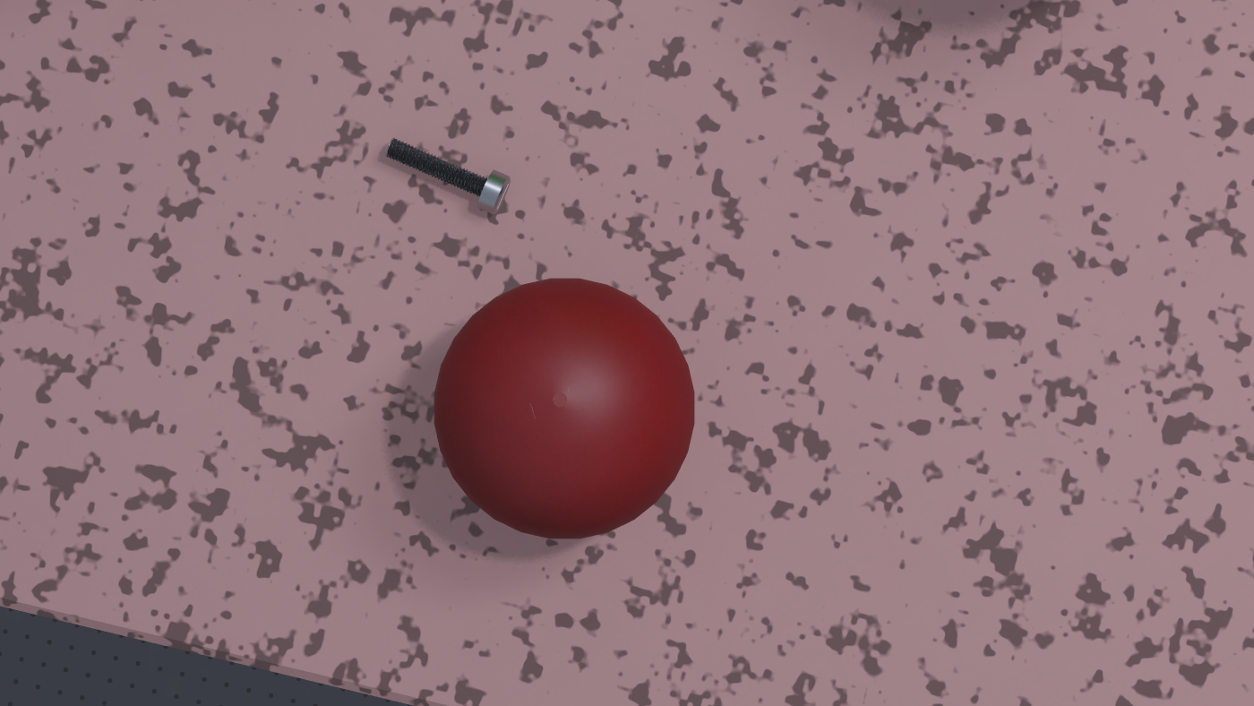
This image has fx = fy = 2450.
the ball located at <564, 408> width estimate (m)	0.055
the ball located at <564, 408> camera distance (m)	0.504
